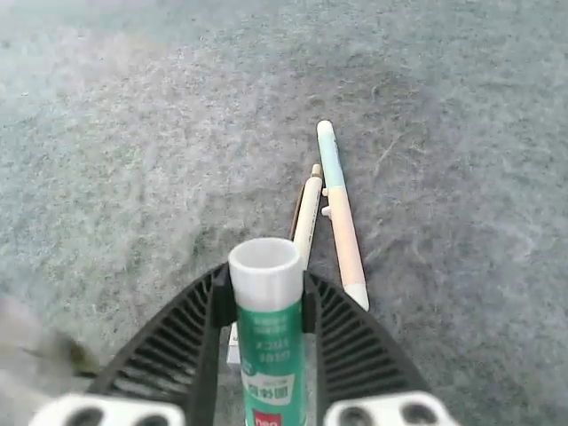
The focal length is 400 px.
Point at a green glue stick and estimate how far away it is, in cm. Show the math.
Pixel: (279, 259)
Edge pixels: (237, 333), (302, 331)
Size in the image = sqrt((302 - 237)**2 + (333 - 331)**2) = 65 px
Physical size ~ 2.0 cm
Depth = focal length * physical size / size in the image = 400 * 2.0 / 65 = 12.3 cm
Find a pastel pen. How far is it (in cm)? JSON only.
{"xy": [338, 210], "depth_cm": 23.2}
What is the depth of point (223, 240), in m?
0.25
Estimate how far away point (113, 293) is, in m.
0.24
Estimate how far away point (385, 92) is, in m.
0.30
